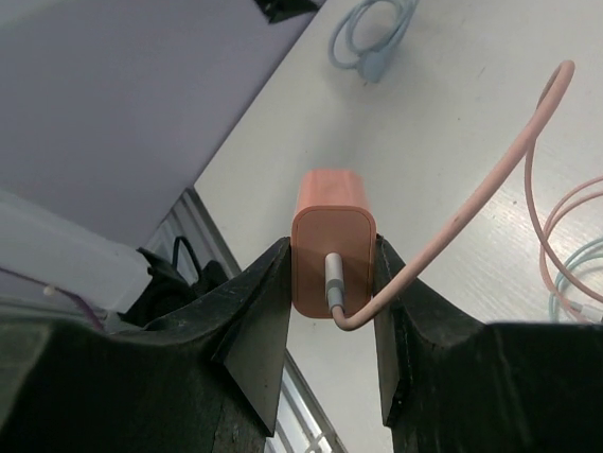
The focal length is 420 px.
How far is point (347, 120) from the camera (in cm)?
56.8
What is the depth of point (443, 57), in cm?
50.5
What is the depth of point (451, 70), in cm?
48.9
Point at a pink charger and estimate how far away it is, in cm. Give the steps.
Location: (333, 222)
Opposite edges: (291, 244), (375, 244)
Span in the image = 375 − 291 = 84 px
Real span ≈ 2.6 cm
Distance = focal length × real span / span in the image = 420 × 2.6 / 84 = 13.0 cm
